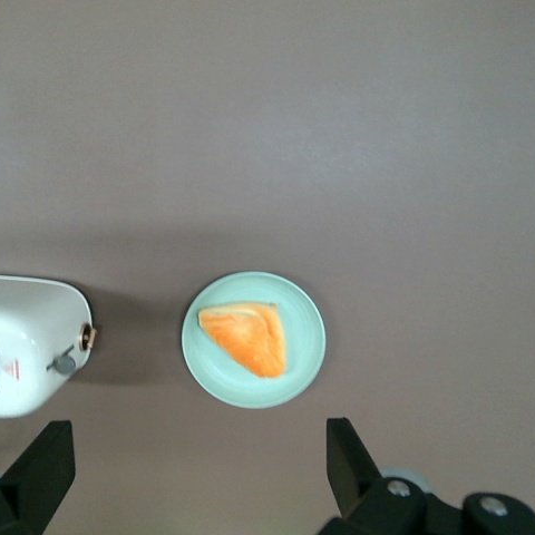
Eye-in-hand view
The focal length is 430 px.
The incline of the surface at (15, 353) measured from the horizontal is 5°.
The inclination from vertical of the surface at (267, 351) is 62°.
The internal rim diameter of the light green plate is 0.183 m.
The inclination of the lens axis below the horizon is 79°.
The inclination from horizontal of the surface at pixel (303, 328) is 8°.
